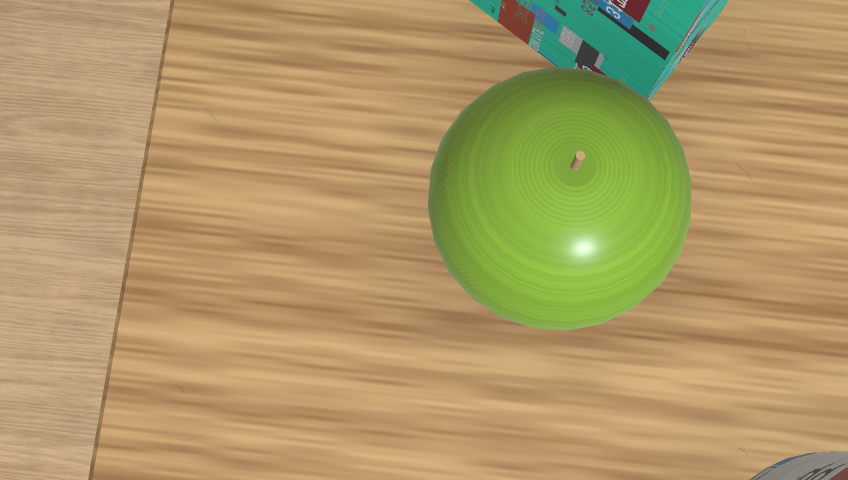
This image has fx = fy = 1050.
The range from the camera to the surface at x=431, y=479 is 34 cm.
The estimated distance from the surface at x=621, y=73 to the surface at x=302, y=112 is 11 cm.
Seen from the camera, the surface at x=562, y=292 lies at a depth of 29 cm.
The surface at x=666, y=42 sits 30 cm from the camera.
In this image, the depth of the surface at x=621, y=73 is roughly 34 cm.
